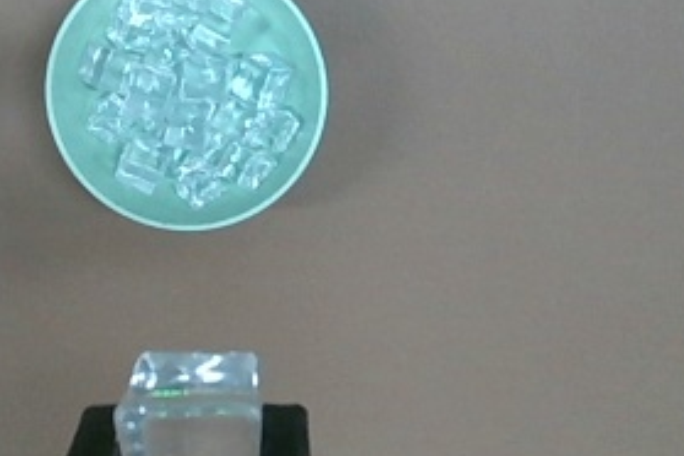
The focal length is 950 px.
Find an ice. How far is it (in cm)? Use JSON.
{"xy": [187, 415], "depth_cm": 14.1}
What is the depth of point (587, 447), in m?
0.55
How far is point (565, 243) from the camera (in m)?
0.52
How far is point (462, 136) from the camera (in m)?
0.51
